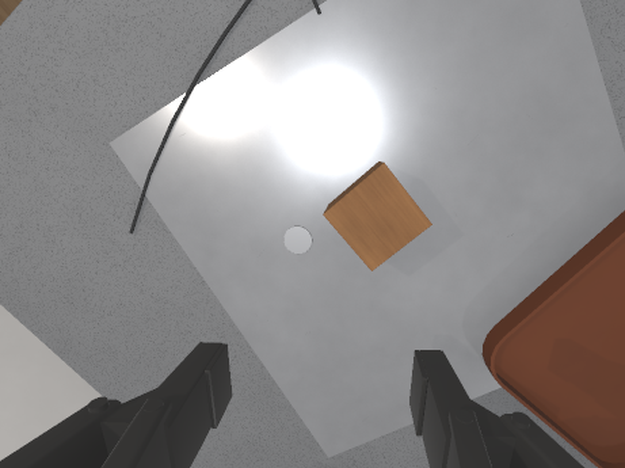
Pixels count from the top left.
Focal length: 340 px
1. Camera-to-tray seen at (613, 338) range?
The z-distance from the camera to the tray seen at (613, 338) is 13 in.
2. Tell me the sideways offset of the tray seen at (613, 338) relative to the end effector.
To line the gripper up with the tray seen at (613, 338), it needs to move 10 in right.
3. Side offset from my fingertips to the cube seen at (376, 216)?
To be in line with the cube seen at (376, 216), the fingertips should slide 1 in right.
4. Which way, and how far, should the hand shift sideways to be centered on pixel (412, 212)?
The lateral move that lines the hand up with pixel (412, 212) is 2 in right.
5. Which way to the coin seen at (297, 239) from the tool tip, left or right?
For alignment with the coin seen at (297, 239), the direction of travel is left.
6. In image space from the wrist cam, does the gripper go up or down toward the cube seen at (376, 216)?
Per the wrist feed, pointing the jaws at the cube seen at (376, 216) needs a move up.
7. Approach-axis distance from fingertips to the coin seen at (297, 239), please.
The gripper's remaining advance to be level with the coin seen at (297, 239) is 7 in.
